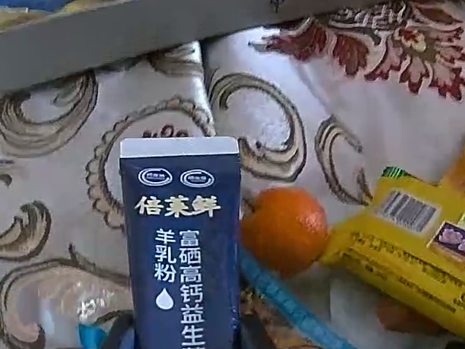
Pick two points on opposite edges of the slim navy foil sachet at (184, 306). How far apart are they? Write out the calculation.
True size ≈ 2.3 cm
Edges: (134, 308), (237, 305)
Apparent size = √((237 - 134)² + (308 - 305)²) = 103 px
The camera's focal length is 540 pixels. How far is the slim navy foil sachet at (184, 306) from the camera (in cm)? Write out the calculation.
Distance from the camera = focal length × true size / apparent size = 540 × 2.3 / 103 = 12.1 cm
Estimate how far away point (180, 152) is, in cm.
11.4
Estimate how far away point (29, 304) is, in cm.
19.9
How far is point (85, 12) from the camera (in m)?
0.260
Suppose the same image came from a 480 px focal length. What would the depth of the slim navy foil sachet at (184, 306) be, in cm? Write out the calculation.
Distance from the camera = focal length × true size / apparent size = 480 × 2.3 / 103 = 10.7 cm
